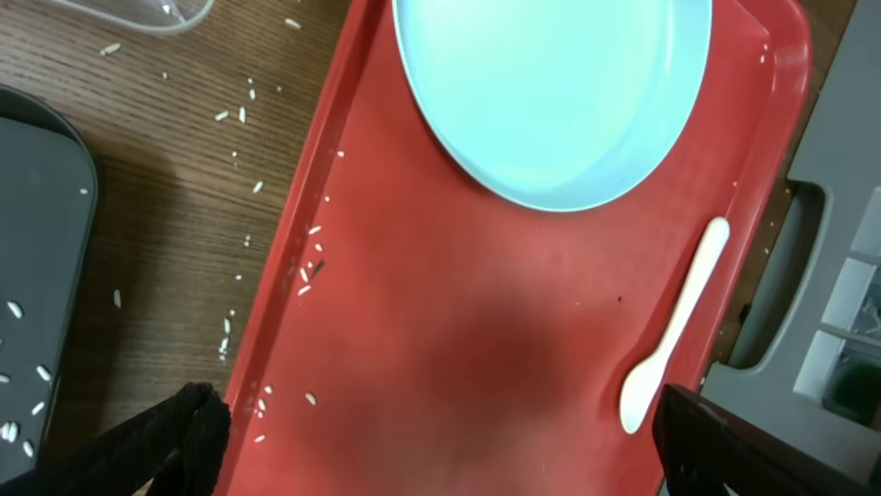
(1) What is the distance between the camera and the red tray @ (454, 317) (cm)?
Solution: 23.4
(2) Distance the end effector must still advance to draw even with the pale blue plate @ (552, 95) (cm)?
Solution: 17.1
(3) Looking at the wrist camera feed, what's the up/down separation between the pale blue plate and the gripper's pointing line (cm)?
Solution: up by 4.2
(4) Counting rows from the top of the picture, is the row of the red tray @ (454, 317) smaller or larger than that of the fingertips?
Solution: smaller
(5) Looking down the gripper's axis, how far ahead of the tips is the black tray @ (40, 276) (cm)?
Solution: 6.7
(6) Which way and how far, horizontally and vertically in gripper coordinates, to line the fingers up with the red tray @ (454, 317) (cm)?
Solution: right by 0.8 / down by 6.3
